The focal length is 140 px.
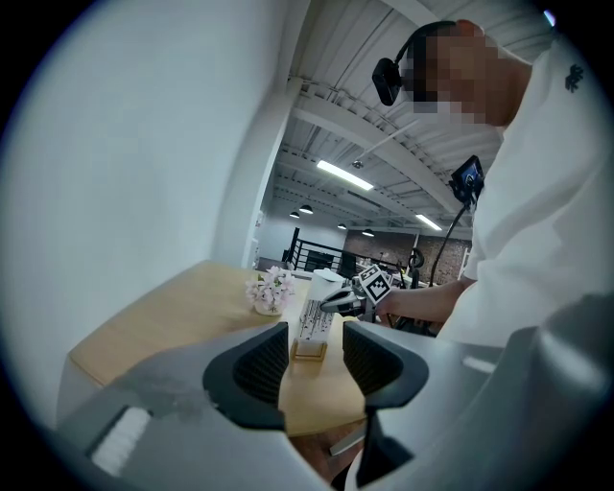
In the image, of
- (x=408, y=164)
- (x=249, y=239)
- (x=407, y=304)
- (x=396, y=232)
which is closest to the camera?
(x=407, y=304)

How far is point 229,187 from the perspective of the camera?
3.571 ft

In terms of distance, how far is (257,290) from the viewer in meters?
0.497

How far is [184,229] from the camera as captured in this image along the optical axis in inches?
22.55

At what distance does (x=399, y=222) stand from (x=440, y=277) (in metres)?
1.978

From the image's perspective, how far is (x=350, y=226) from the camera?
14.231 feet

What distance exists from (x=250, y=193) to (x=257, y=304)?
3.266 feet

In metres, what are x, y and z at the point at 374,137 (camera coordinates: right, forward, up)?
(0.866, 1.602, 1.490)

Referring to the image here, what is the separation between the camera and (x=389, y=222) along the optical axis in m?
4.143

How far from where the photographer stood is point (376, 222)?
4.180 metres

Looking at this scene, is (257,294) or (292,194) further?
(292,194)

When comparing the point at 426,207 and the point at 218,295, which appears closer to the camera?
the point at 218,295

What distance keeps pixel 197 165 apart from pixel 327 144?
7.875 ft

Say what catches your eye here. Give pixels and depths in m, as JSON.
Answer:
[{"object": "distant card", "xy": [314, 316], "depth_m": 0.398}]

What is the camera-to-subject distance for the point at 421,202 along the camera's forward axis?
3004 mm

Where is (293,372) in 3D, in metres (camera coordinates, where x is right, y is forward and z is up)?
(-0.047, 0.318, -0.336)

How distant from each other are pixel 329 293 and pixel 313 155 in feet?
9.767

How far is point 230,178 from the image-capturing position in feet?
3.427
